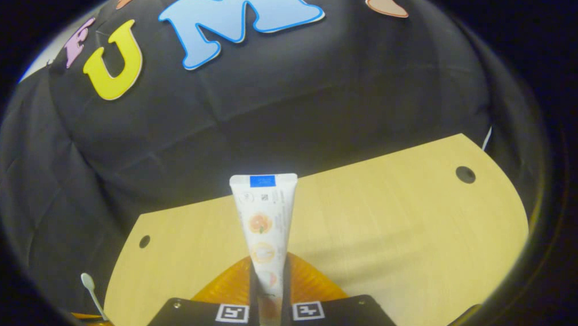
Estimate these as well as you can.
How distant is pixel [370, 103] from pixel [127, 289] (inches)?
~30.1 in.
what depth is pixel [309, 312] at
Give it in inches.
~2.2 in.
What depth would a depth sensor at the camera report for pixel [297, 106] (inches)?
~16.3 in.
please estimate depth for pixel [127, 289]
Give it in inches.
~8.1 in.
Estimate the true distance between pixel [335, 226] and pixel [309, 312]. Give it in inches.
~9.3 in.
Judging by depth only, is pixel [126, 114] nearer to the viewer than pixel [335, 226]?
No.
